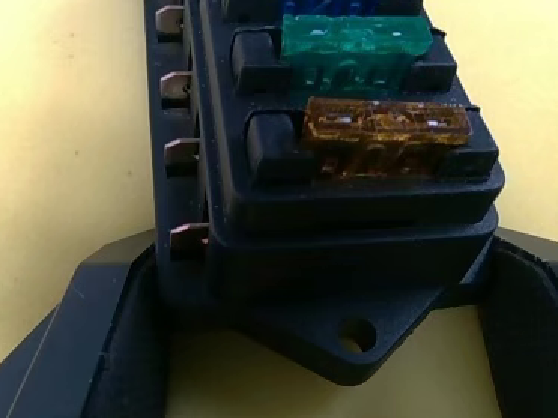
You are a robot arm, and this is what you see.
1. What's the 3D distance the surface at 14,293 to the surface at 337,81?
6.1 centimetres
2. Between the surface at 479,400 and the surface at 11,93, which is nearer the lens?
the surface at 479,400
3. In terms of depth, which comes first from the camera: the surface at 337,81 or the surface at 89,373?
the surface at 89,373
